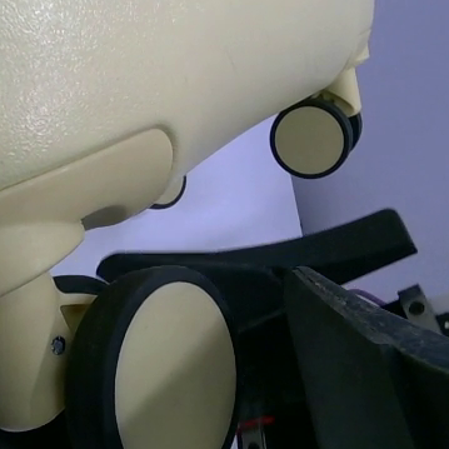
- end effector lateral offset to the shell located at (15, 65): left by 1.8 centimetres
- end effector lateral offset to the black-and-cream wheel located at (159, 397): right by 0.4 centimetres
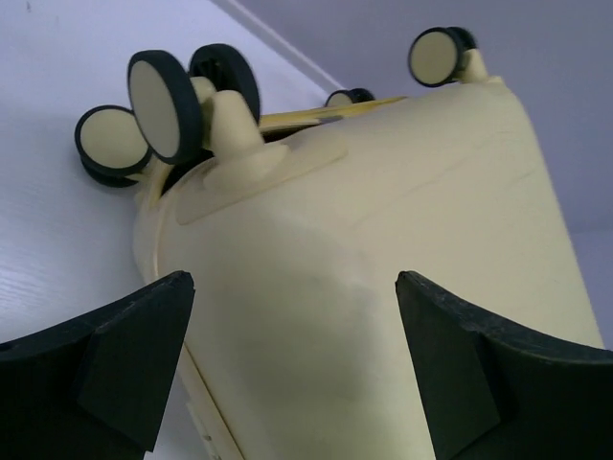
- end effector lateral offset to the caster wheels: left by 6.1 centimetres
